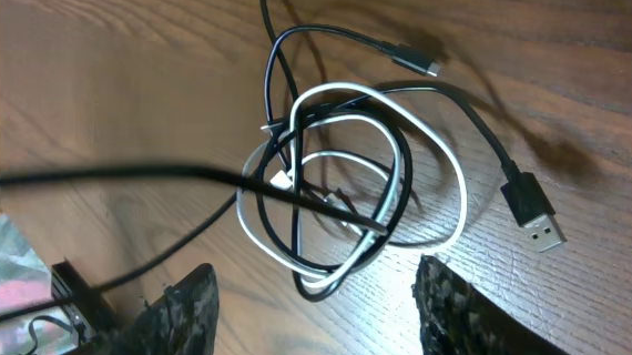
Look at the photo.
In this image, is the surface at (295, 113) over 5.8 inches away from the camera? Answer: Yes
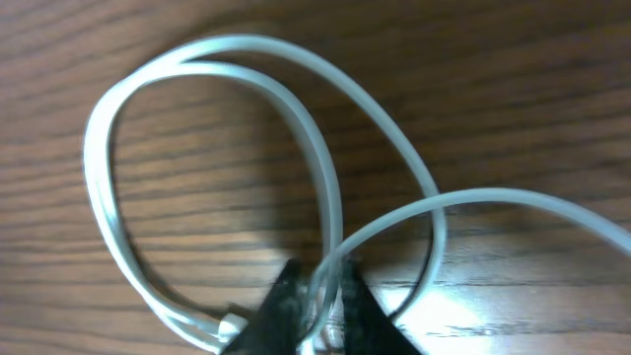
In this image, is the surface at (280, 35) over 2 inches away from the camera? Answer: Yes
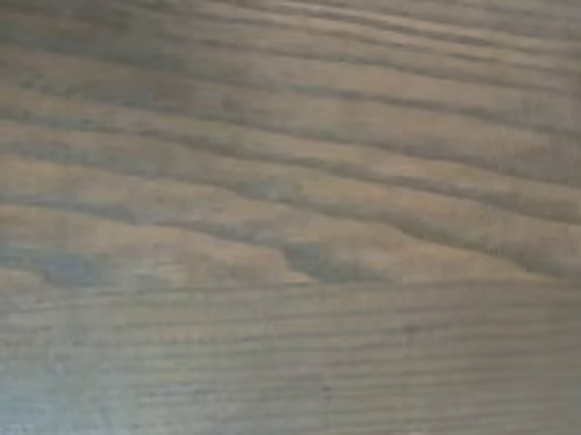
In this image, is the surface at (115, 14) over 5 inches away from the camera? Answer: Yes
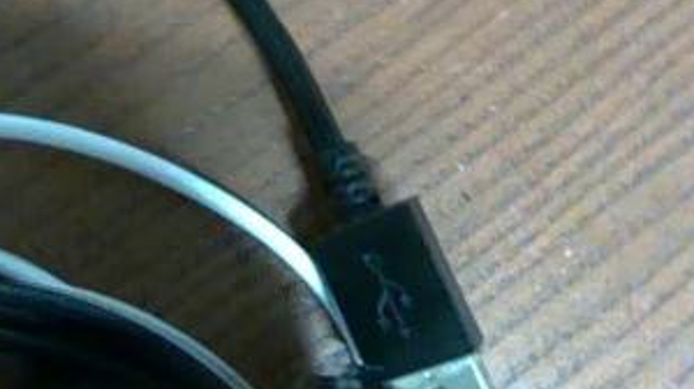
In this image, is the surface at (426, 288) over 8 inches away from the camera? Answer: No
